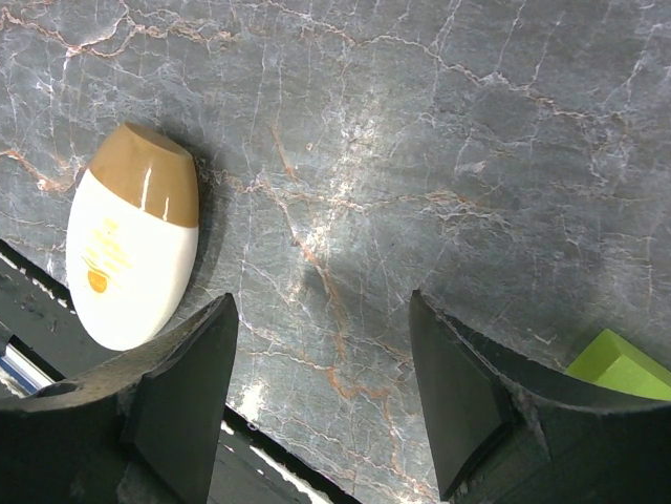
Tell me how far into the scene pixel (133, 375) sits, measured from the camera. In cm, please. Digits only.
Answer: 8.0
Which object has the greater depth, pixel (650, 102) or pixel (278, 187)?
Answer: pixel (278, 187)
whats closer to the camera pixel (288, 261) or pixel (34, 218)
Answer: pixel (288, 261)
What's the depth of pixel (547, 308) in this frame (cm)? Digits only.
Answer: 14.4
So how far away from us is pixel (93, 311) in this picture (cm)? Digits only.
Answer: 19.3
